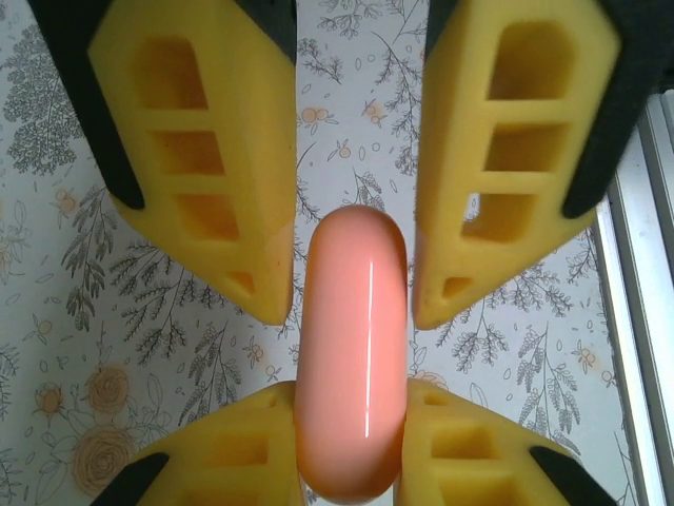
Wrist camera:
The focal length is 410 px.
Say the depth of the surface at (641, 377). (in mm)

241 mm.

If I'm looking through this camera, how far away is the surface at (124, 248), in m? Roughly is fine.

0.29 m.

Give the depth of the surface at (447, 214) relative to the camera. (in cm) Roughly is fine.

7 cm.

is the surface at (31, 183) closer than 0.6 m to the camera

Yes.

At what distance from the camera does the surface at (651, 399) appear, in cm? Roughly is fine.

24 cm.

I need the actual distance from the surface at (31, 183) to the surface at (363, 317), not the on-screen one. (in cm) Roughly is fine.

34 cm.

